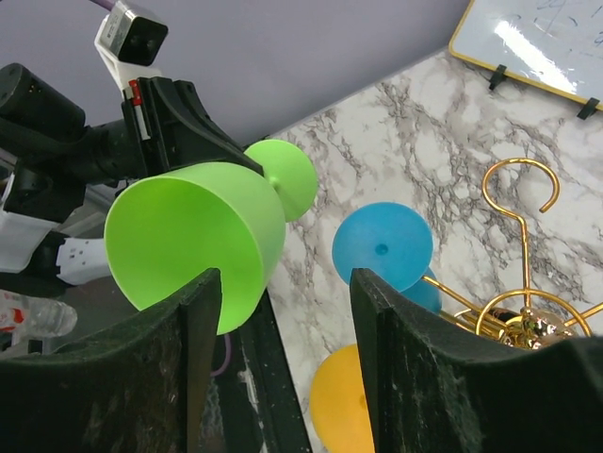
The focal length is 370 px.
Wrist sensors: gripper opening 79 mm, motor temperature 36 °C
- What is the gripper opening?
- 79 mm
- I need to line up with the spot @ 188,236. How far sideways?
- left by 2.3 inches
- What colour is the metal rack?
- The metal rack is gold.
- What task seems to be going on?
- Robot arms seem to be handling plastic goblets around a rack.
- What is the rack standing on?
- A marble-patterned surface
